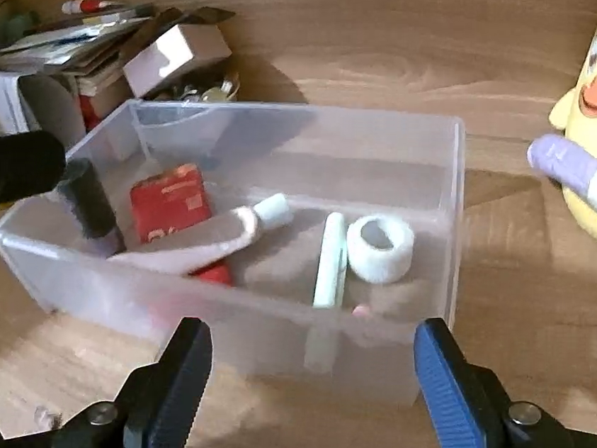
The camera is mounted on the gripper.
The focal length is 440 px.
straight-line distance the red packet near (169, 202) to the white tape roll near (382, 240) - 6 inches
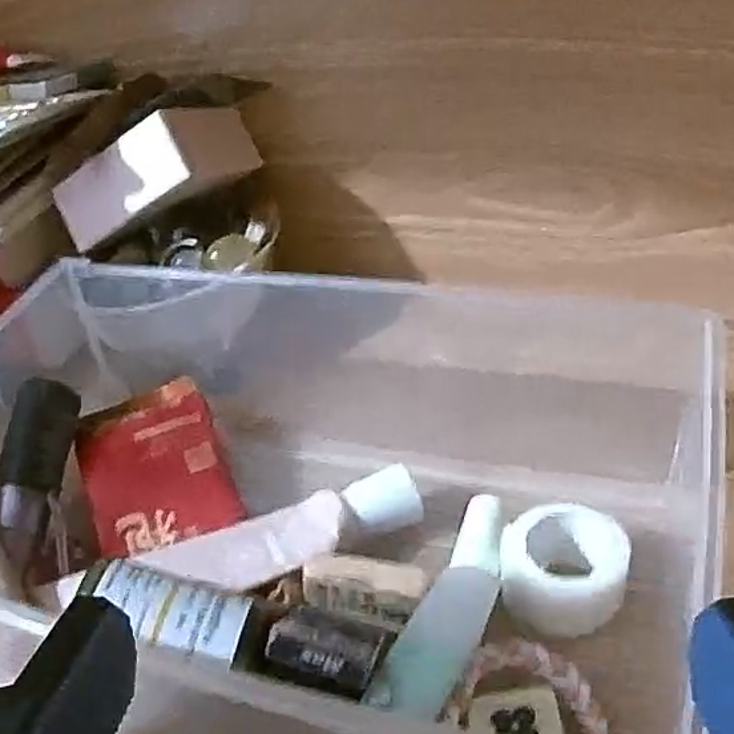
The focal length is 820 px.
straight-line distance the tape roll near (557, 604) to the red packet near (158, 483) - 6 inches
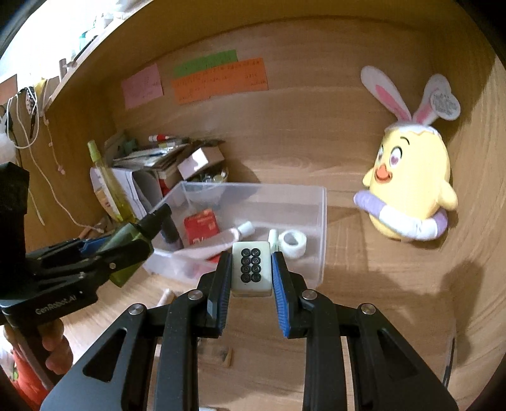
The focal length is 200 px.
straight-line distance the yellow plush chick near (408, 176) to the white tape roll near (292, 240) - 7 inches
